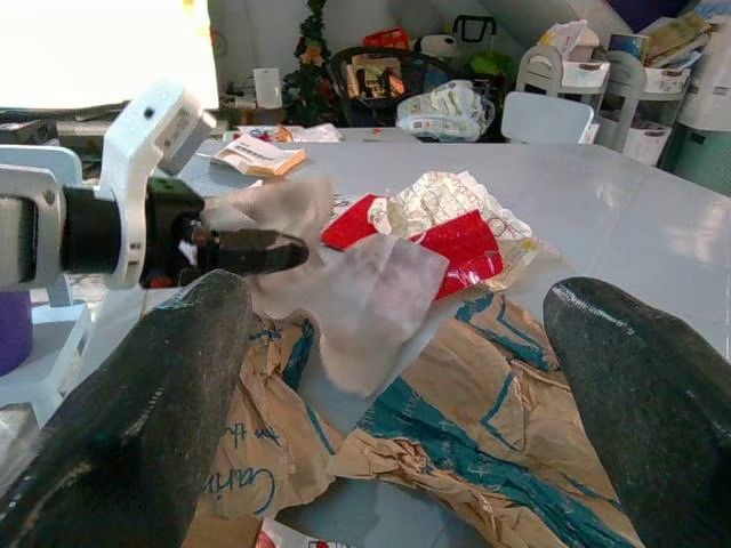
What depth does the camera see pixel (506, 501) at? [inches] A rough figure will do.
7 in
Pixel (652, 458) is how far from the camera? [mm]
67 mm
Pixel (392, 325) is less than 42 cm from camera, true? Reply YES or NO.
YES
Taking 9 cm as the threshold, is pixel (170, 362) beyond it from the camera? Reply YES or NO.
NO
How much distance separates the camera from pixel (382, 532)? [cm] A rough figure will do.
19 cm
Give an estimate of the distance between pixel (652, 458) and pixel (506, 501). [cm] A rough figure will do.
14 cm
